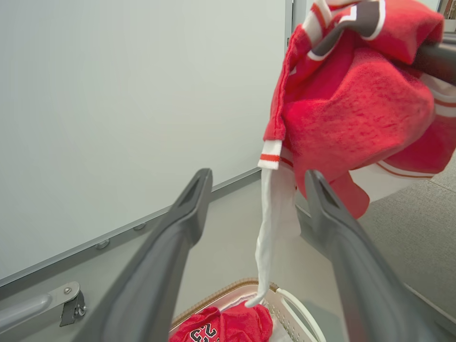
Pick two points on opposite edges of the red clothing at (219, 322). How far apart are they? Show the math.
True size ~ 15.0 cm
Edge pixels: (183, 322), (272, 322)
Size in the image = 272 - 183 = 89 px
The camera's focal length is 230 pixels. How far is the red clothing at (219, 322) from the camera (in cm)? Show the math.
Depth = focal length * true size / size in the image = 230 * 15.0 / 89 = 38.8 cm
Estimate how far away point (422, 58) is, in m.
0.127
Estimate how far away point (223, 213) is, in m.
0.782
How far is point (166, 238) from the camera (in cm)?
7.0
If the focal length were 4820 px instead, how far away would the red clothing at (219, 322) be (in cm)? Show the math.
Depth = focal length * true size / size in the image = 4820 * 15.0 / 89 = 812.4 cm
